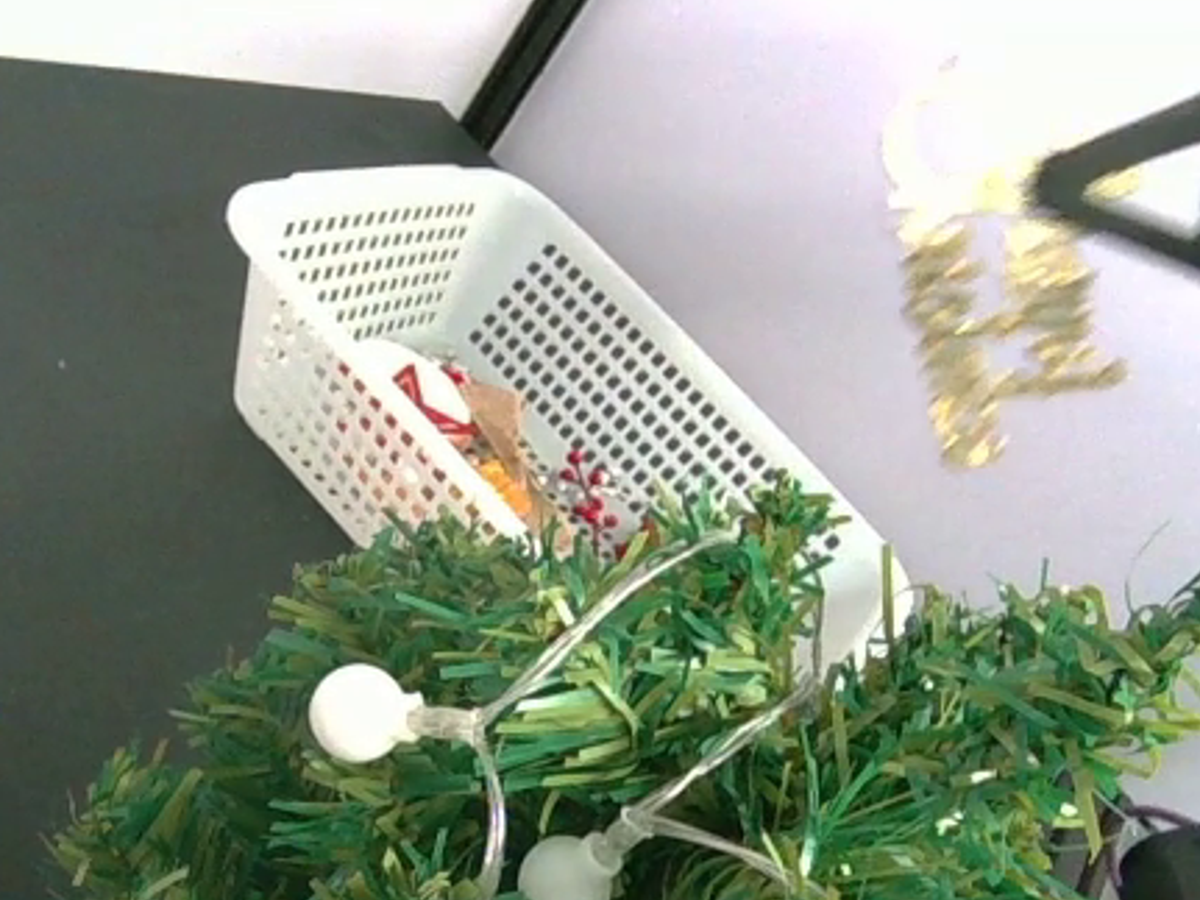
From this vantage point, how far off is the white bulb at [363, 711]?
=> 7 in.
